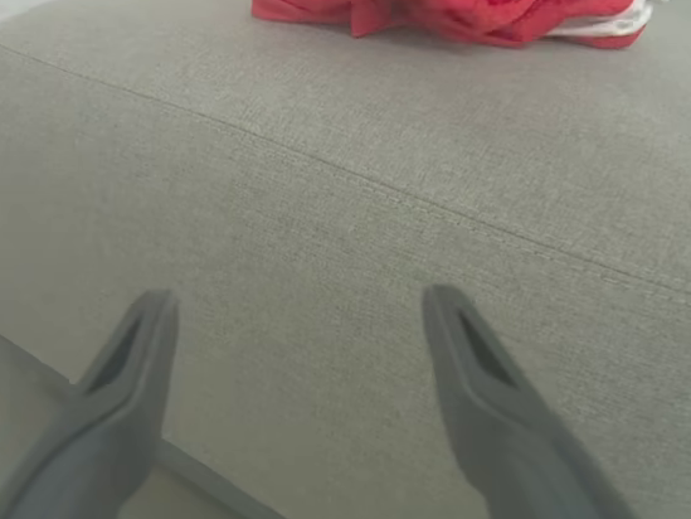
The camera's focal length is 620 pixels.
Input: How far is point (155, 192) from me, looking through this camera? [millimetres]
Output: 331
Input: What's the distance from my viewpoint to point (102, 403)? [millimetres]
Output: 78
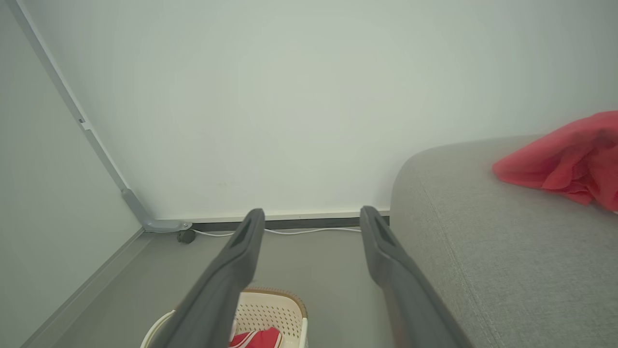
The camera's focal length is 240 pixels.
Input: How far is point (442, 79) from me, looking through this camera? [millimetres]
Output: 581
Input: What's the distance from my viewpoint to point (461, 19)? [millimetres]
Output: 507
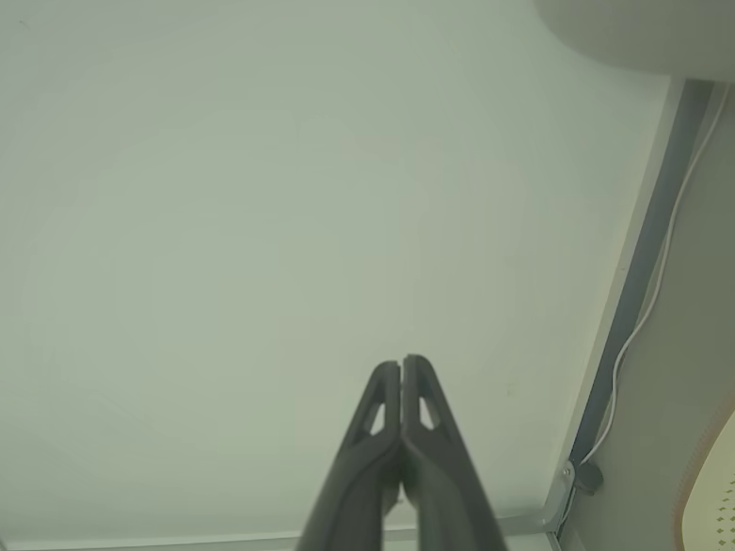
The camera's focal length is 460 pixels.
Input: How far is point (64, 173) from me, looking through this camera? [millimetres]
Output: 675
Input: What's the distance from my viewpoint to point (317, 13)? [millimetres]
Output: 617
